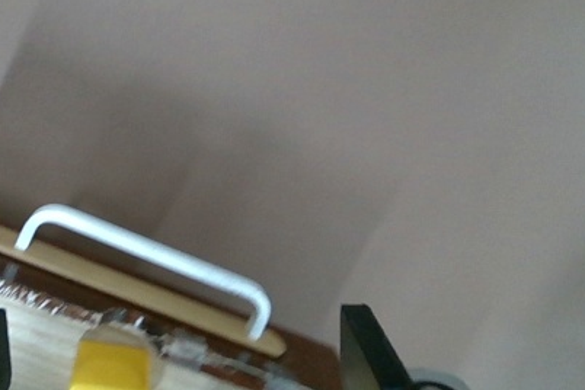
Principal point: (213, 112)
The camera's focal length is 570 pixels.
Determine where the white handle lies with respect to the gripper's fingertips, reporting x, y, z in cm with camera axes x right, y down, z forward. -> -8.0, 0.2, 17.3
